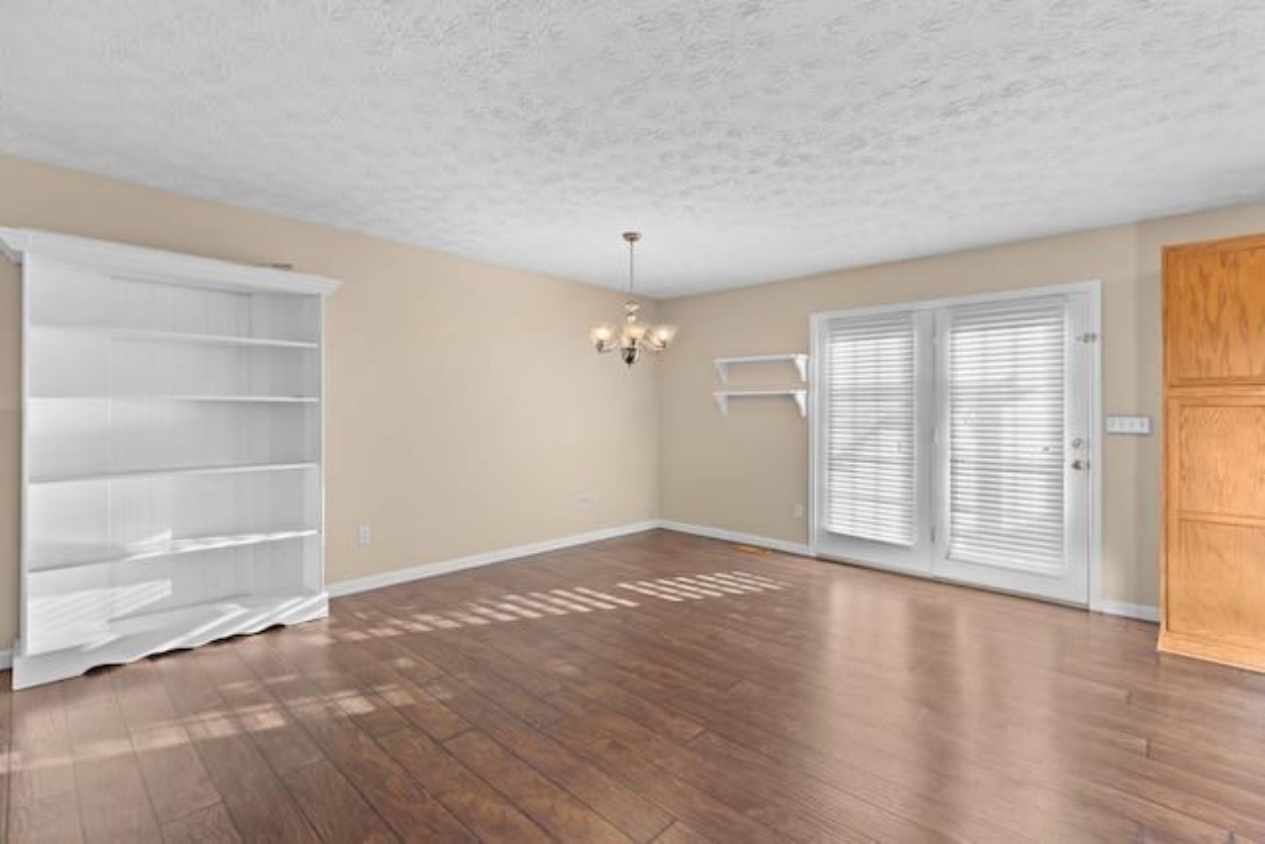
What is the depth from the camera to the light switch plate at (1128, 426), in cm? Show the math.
Opposite edges: (1105, 425), (1151, 426)
True span across the view ~ 31.2 cm
Apparent span = sqrt((1151 - 1105)**2 + (426 - 425)**2) = 46 px
Focal length ~ 580 px
Distance from the camera = focal length * true span / apparent span = 580 * 31.2 / 46 = 393.4 cm
